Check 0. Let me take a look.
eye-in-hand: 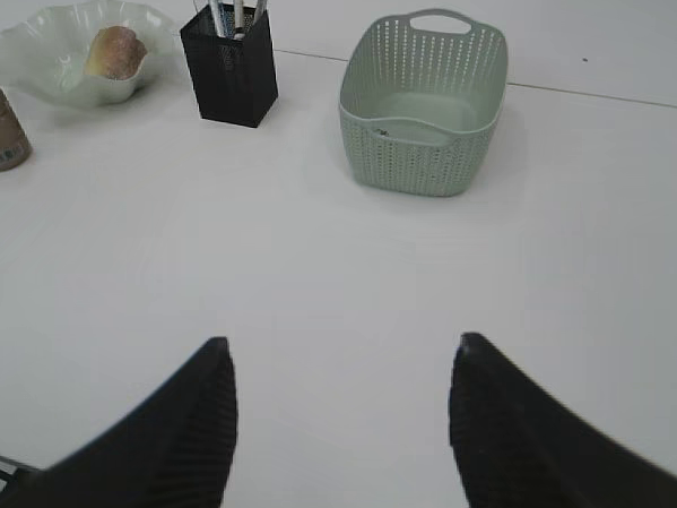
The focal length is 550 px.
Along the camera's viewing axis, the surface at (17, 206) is fifty-six centimetres out.
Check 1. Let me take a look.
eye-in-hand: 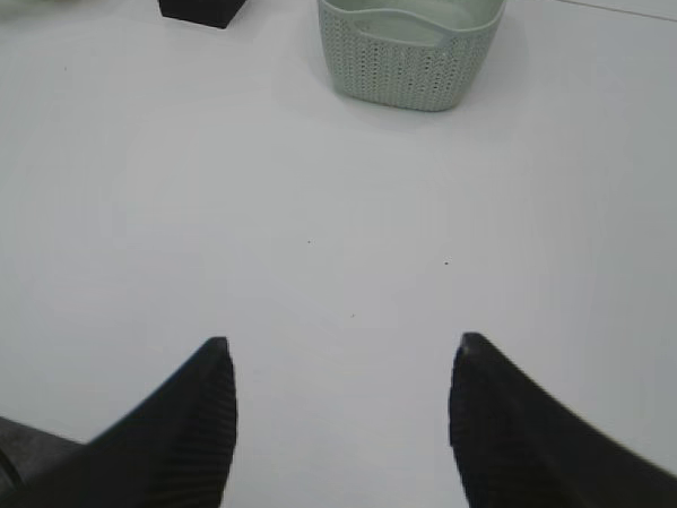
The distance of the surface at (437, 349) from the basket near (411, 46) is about twenty-three centimetres.
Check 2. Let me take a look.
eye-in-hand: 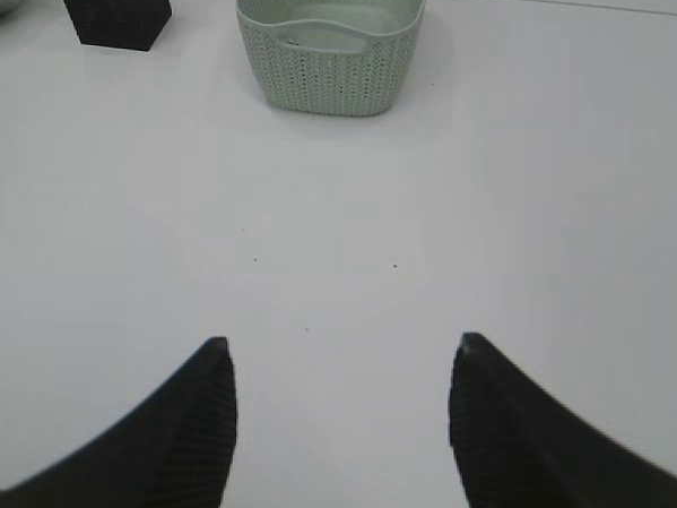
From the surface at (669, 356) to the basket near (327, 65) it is thirty-two centimetres.
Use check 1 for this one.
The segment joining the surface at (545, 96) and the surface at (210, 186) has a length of thirty-one centimetres.
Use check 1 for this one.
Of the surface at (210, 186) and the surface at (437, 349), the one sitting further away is the surface at (210, 186).
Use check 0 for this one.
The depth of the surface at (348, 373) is forty-three centimetres.
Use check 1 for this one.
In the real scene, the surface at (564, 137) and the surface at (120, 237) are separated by thirty-seven centimetres, point to point.
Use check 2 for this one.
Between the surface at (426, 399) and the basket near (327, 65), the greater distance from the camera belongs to the basket near (327, 65).
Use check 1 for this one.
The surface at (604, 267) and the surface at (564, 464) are thirty-seven centimetres apart.
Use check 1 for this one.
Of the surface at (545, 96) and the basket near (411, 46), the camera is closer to the basket near (411, 46).
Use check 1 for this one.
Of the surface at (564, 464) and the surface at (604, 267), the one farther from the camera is the surface at (604, 267).
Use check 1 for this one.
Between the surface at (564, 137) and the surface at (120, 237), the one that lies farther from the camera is the surface at (564, 137).
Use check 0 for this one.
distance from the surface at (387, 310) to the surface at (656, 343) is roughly twenty-one centimetres
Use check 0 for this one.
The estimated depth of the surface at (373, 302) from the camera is forty-seven centimetres.
